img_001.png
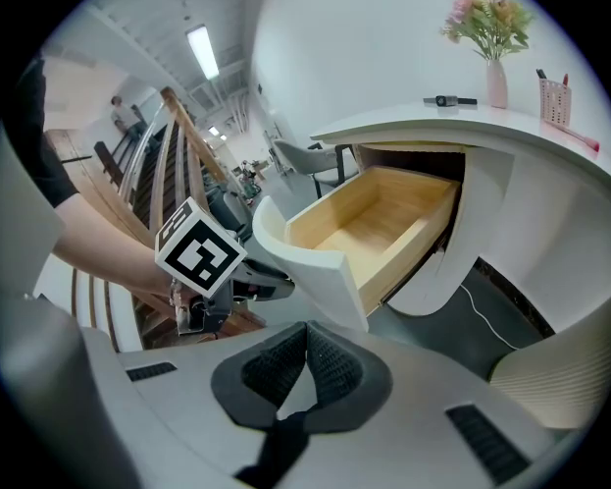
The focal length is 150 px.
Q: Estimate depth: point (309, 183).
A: Looks like 248.3 cm.
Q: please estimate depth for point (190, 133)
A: Somewhere near 152.6 cm.
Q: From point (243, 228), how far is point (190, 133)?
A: The distance is about 167.7 cm.
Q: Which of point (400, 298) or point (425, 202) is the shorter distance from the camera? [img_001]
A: That would be point (425, 202).
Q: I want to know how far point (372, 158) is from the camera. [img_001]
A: The depth is 34.8 cm.
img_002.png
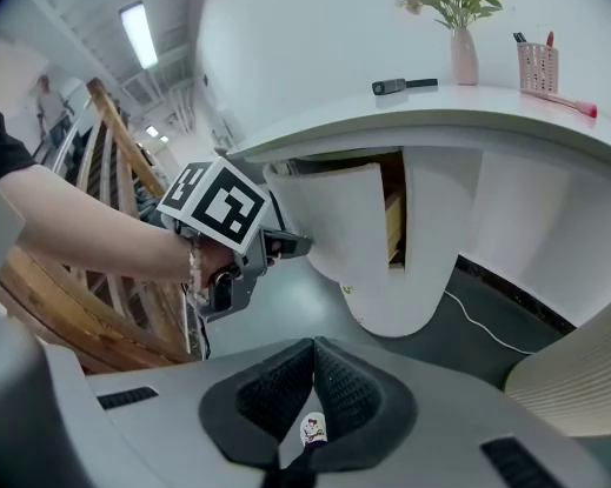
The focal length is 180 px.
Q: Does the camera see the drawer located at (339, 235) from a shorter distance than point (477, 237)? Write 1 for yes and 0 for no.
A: 1
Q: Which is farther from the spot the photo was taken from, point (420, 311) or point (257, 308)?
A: Point (257, 308) lies farther out.
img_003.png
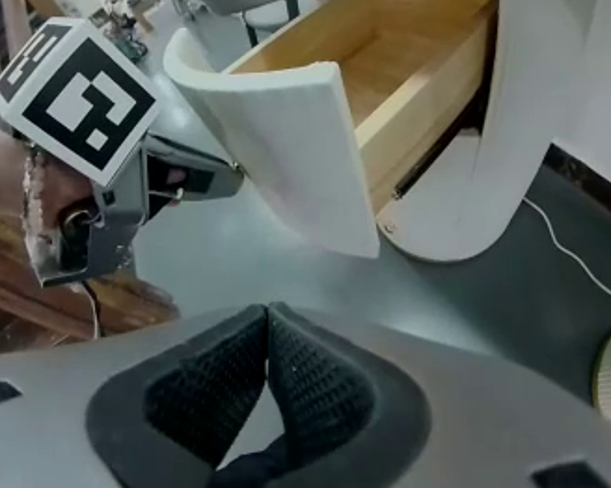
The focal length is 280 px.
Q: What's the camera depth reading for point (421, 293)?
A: Around 75.8 cm.
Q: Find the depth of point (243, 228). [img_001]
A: The depth is 185.2 cm.
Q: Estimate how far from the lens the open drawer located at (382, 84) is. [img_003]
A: Estimated at 33.7 cm.
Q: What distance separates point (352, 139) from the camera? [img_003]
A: Estimated at 15.4 cm.
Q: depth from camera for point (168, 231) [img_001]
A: Roughly 11.6 cm.
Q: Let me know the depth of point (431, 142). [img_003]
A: Roughly 25.8 cm from the viewpoint.
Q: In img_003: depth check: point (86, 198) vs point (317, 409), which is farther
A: Point (86, 198) is the more distant one.
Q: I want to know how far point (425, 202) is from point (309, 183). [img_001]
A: That's roughly 242.2 cm.
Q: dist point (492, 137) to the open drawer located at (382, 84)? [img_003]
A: 16.0 cm or so.
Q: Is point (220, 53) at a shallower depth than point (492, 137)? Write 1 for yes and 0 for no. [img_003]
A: 0
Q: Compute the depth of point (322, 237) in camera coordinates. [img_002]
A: Maybe 24.6 cm.
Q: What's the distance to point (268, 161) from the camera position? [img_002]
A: 18.3 cm, roughly.
